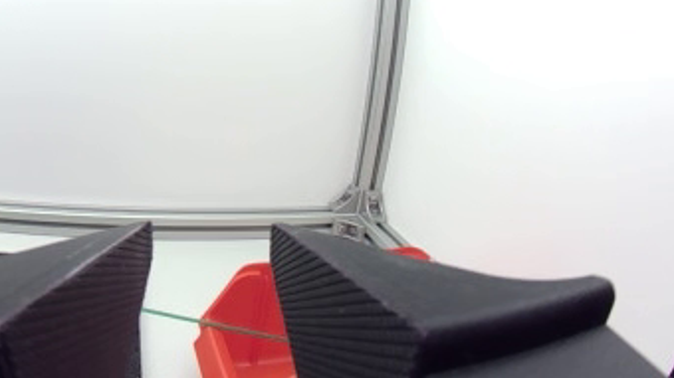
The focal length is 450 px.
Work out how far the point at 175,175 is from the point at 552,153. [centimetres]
52.9 cm.
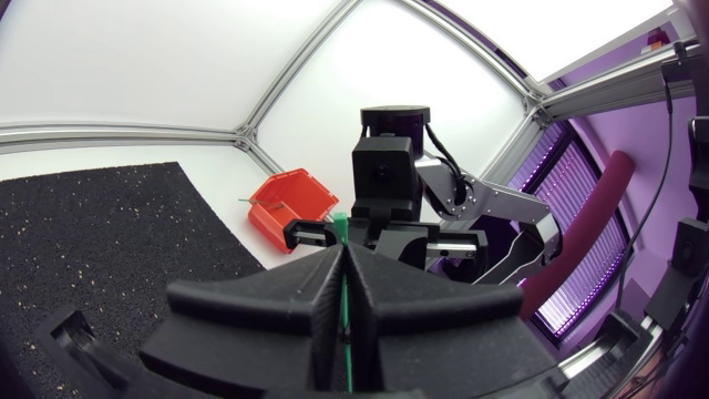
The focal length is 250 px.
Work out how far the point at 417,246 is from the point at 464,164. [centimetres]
64.5 cm.
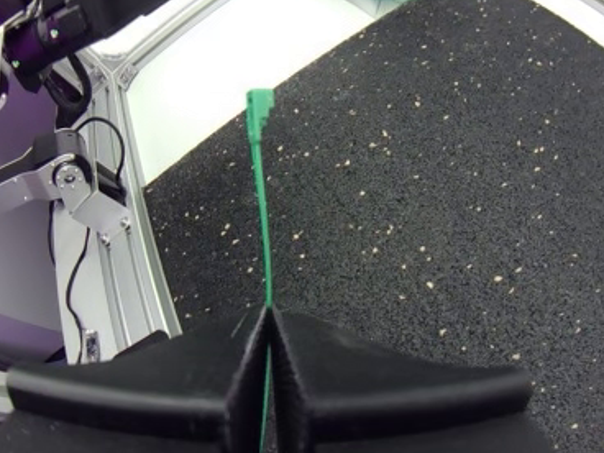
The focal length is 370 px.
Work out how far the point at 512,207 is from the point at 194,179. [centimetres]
36.3 cm.
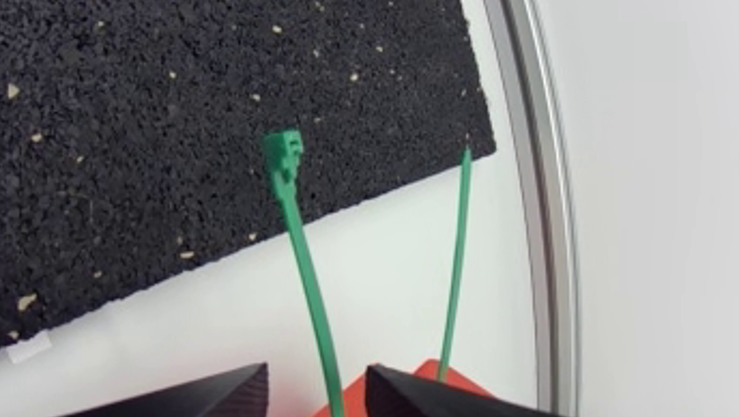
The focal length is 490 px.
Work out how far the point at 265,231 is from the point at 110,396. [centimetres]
8.4 cm.
